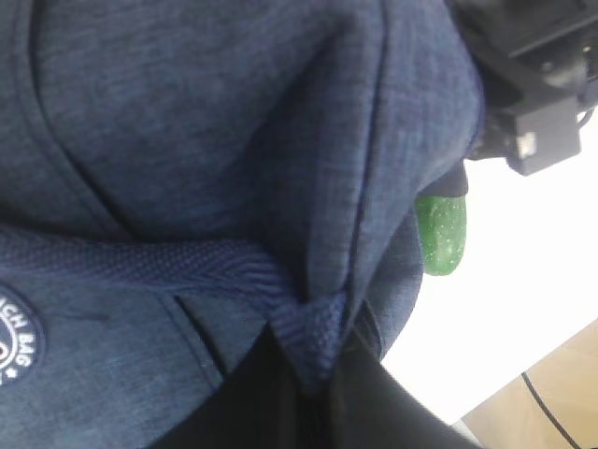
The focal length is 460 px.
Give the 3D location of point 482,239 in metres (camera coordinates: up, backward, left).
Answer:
(-0.024, -0.369, -0.146)

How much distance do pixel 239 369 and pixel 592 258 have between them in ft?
1.382

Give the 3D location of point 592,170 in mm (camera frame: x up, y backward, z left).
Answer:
(34, -408, -259)

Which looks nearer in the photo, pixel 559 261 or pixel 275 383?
pixel 275 383

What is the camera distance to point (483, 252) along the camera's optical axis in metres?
0.369

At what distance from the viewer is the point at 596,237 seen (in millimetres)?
409

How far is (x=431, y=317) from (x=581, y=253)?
0.518 feet

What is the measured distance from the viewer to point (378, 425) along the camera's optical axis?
6.6 centimetres

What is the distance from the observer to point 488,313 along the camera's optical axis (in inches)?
14.67

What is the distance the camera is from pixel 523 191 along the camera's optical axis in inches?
15.09

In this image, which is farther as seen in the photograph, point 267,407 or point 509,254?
point 509,254

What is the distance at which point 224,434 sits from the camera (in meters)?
0.064

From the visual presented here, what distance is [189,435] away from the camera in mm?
64

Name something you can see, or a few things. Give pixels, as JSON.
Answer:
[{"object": "handle", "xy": [140, 267]}]

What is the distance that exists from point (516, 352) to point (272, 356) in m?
0.358

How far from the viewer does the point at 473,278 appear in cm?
36.7

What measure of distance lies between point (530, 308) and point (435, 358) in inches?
3.82
